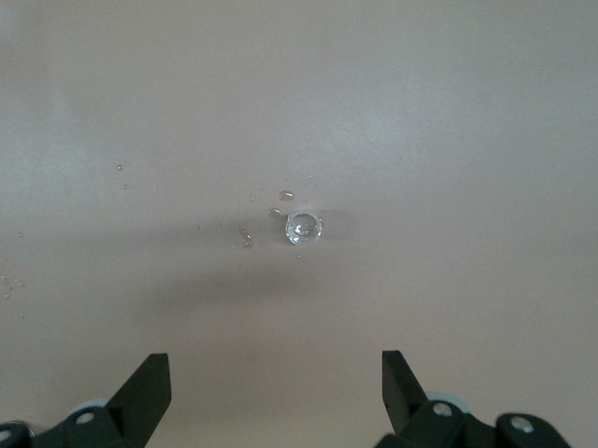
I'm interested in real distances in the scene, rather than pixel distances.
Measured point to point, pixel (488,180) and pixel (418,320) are 25 centimeters apart.
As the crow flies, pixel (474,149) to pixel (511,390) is 41 centimeters.
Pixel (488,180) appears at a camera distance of 56 centimeters.
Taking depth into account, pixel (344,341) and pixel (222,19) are 54 centimeters apart.
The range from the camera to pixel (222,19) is 53 centimeters.
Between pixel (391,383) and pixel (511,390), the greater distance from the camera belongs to pixel (511,390).
